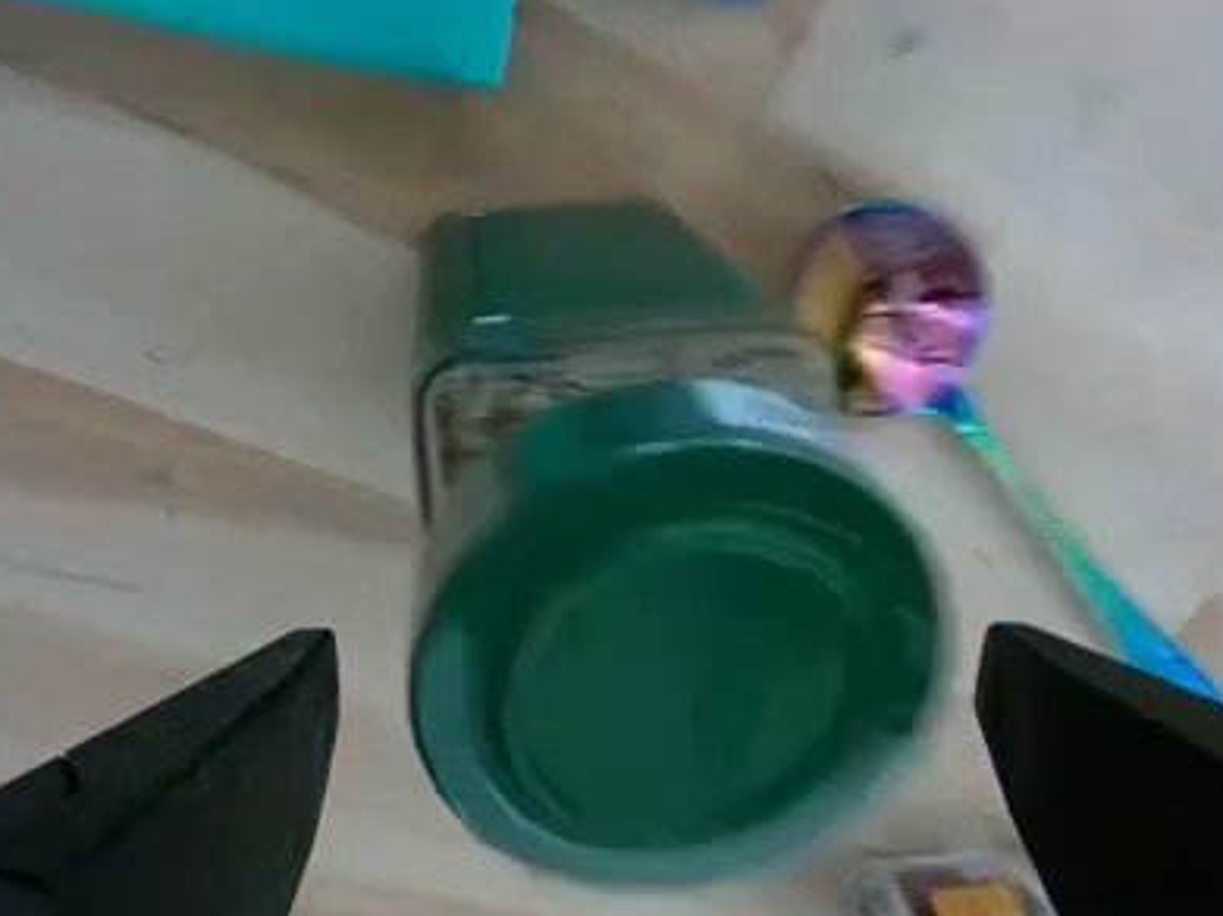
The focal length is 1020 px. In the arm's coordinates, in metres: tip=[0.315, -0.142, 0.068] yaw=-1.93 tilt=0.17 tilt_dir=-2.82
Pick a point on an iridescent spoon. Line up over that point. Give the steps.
Iridescent spoon: at (901, 318)
Spot straight below the gripper: (664, 666)
Offset right in the image ≈ 0.051 m
Offset up in the image ≈ 0.015 m
Image right, in the arm's axes = (cos(yaw), sin(yaw)) = (cos(-1.93), sin(-1.93)) = (-0.352, -0.936)
Image up, in the arm's axes = (-sin(yaw), cos(yaw)) = (0.936, -0.352)
Move = offset right * image right + offset up * image up = 0.051 * (-0.352, -0.936) + 0.015 * (0.936, -0.352) = (-0.004, -0.053) m
New position = tip + move = (0.315, -0.142) + (-0.004, -0.053) = (0.311, -0.195) m
Distance to move = sqrt((-0.004)^2 + (-0.053)^2) = 0.053 m
Lined up before moving (within 0.02 m)? 0.053 >= 0.02, so no
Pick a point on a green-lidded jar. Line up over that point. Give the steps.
Green-lidded jar: at (672, 654)
Spot straight below the gripper: (664, 666)
Offset right in the image ≈ -0.005 m
Offset up in the image ≈ 0.019 m
Image right, in the arm's axes = (cos(yaw), sin(yaw)) = (cos(-1.93), sin(-1.93)) = (-0.352, -0.936)
Image up, in the arm's axes = (-sin(yaw), cos(yaw)) = (0.936, -0.352)
Move = offset right * image right + offset up * image up = -0.005 * (-0.352, -0.936) + 0.019 * (0.936, -0.352) = (0.020, -0.002) m
New position = tip + move = (0.315, -0.142) + (0.020, -0.002) = (0.335, -0.144) m
Distance to move = sqrt(0.020^2 + (-0.002)^2) = 0.02010 m
Lined up before moving (within 0.02 m)? 0.02010 >= 0.02, so no
